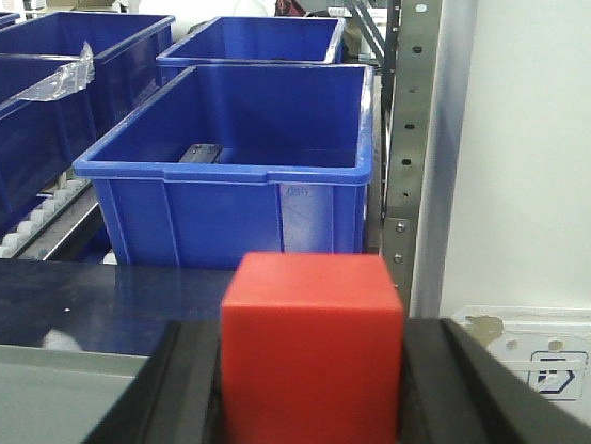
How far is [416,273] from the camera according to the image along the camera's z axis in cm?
103.2

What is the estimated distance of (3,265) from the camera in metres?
0.675

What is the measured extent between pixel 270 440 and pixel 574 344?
0.890m

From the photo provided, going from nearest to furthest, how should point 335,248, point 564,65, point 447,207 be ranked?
1. point 335,248
2. point 564,65
3. point 447,207

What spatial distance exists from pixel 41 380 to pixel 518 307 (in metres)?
0.689

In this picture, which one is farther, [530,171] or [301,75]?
[301,75]

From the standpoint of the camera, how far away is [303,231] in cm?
63.2

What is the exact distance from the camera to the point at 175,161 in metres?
0.894

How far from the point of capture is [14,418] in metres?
0.437

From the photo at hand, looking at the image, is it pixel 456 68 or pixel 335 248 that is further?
pixel 456 68

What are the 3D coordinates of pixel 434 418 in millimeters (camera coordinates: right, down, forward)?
(21, 29, 79)

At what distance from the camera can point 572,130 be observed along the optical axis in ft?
2.443

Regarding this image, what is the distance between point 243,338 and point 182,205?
559 mm

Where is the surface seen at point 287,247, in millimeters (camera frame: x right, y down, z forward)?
(-10, 31, 645)

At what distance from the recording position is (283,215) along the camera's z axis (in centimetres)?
62.5

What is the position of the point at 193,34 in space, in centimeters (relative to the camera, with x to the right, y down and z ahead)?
(-22.8, -42.0, 119.2)

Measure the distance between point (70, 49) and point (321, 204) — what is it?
46.43 inches

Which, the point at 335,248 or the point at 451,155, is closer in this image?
the point at 335,248

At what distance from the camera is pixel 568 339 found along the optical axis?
849 millimetres

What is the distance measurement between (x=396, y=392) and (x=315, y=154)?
0.934 m

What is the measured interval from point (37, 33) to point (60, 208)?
0.726m

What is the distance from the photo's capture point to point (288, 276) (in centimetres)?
10.0

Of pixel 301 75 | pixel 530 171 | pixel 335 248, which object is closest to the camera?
pixel 335 248
